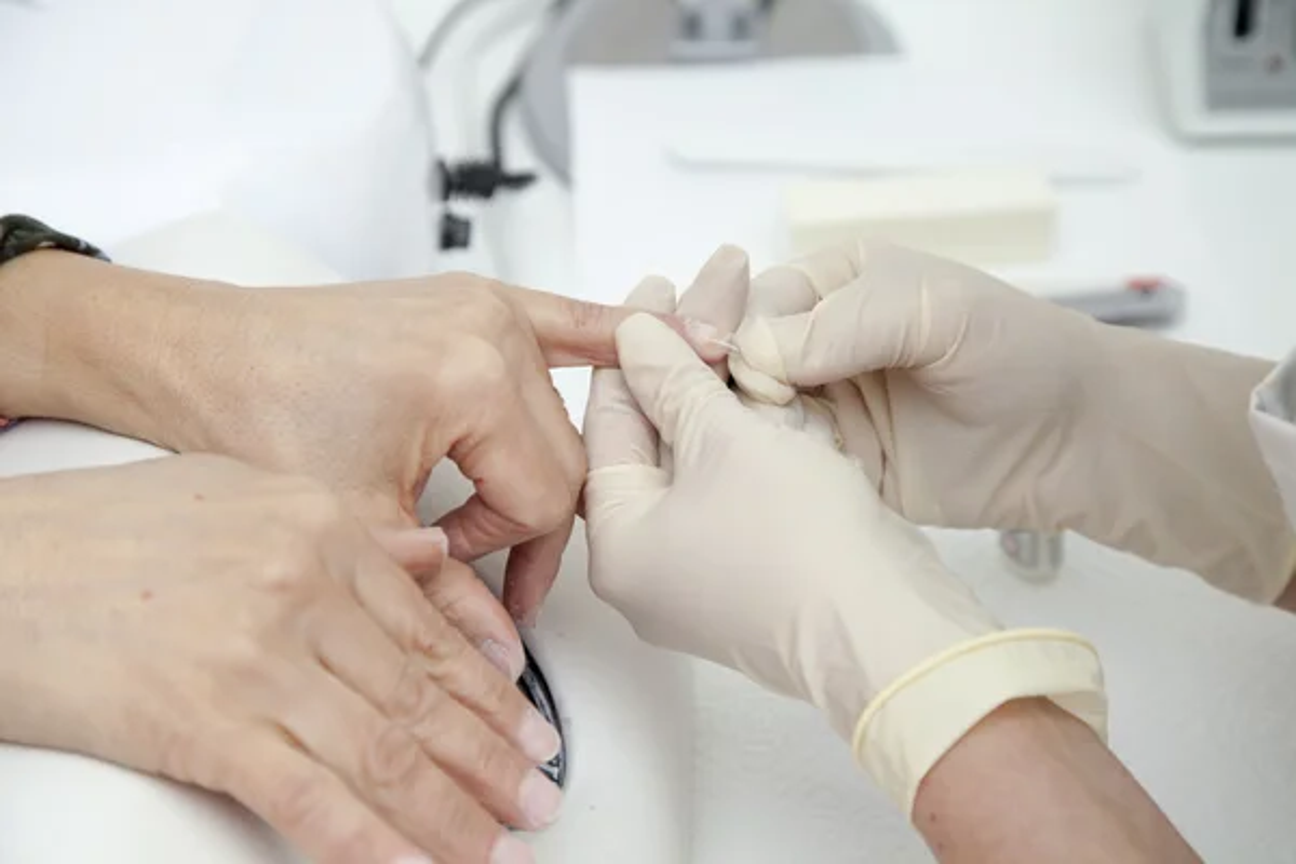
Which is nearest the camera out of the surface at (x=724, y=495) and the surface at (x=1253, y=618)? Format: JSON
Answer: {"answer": "surface at (x=724, y=495)"}
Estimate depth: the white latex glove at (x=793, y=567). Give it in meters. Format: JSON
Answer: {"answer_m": 0.667}
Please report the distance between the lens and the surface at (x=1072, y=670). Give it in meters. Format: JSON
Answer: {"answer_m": 0.638}
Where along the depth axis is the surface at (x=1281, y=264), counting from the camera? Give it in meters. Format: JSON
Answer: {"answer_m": 0.944}
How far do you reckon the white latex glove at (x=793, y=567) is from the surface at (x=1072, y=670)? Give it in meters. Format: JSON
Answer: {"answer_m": 0.090}
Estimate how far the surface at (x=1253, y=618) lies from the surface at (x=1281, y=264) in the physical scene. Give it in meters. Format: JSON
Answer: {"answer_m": 0.203}
